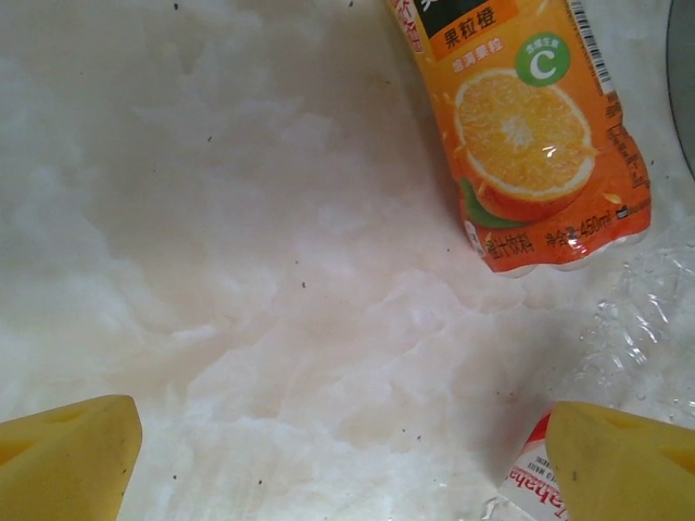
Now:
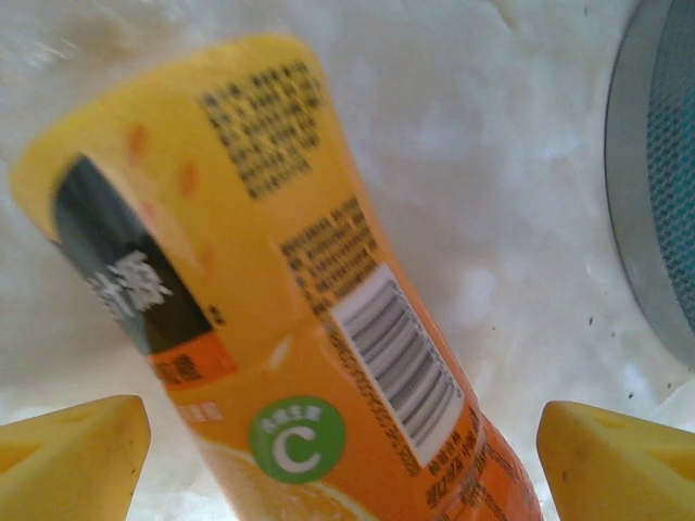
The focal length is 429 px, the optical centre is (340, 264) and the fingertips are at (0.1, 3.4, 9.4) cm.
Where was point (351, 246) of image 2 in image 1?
out of view
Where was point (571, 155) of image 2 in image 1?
[643, 41]
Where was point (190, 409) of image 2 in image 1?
[478, 50]
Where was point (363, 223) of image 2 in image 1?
out of view
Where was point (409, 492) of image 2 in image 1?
[598, 102]
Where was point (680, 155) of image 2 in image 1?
out of view
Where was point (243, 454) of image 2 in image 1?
[509, 70]
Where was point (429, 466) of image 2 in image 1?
[607, 95]
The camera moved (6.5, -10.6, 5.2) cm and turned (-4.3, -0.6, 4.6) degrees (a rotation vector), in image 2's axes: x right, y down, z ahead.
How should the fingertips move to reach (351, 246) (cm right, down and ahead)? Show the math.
In image 1: out of view, so can't triangulate
Depth ~ 7.5 cm
Right of the camera = (x - centre x) * depth / focal length = (351 - 340) * 7.5 / 429 = 0.2 cm
Down from the camera = (y - centre y) * depth / focal length = (246 - 264) * 7.5 / 429 = -0.3 cm
From the fingertips = (right, down, depth) - fingertips = (0.2, -0.3, 7.5) - (0.1, 3.4, 9.4) = (0.1, -3.7, -1.9) cm
Between the fingers? no
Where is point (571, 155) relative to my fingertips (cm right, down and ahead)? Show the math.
In image 1: (643, 41)
Lens distortion: small
Corrected for the turn = (643, 41) rotated by (4.3, 0.6, -4.6) degrees = (643, -29)
Disparity in y = -29 - 155 = -184 px
Pixels from centre = -29 - 264 = -293 px
Depth = (focal length * move down - pixels from centre * move ahead) / disparity = (429 * (-10.6) - (-293) * 5.2) / (-184) = (-4547.4 - (-1523.6)) / (-184) = -3023.8 / (-184) = 16.4 cm
Right of the camera = (x - centre x) * depth / focal length = (571 - 340) * 16.4 / 429 = 8.8 cm
Down from the camera = (y - centre y) * depth / focal length = (155 - 264) * 16.4 / 429 = -4.2 cm
From the fingertips = (right, down, depth) - fingertips = (8.8, -4.2, 16.4) - (0.1, 3.4, 9.4) = (8.7, -7.6, 7.0) cm
Between the fingers? no
